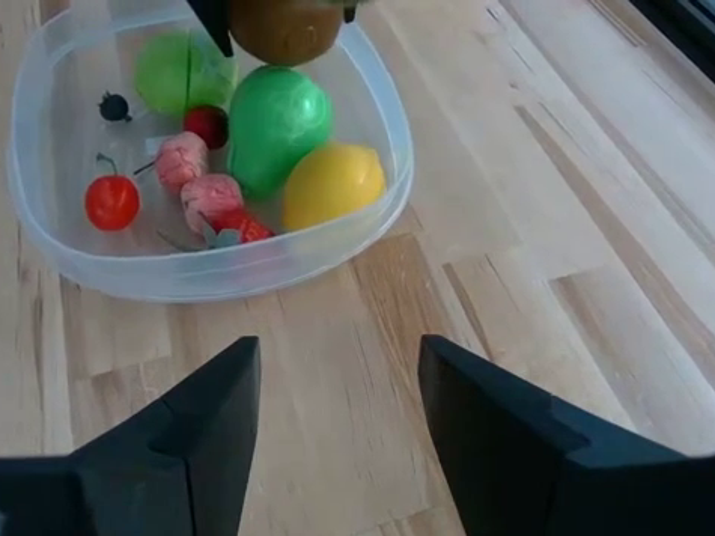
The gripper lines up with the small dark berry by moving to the left.
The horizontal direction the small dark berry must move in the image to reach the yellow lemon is right.
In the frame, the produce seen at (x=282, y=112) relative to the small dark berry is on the right.
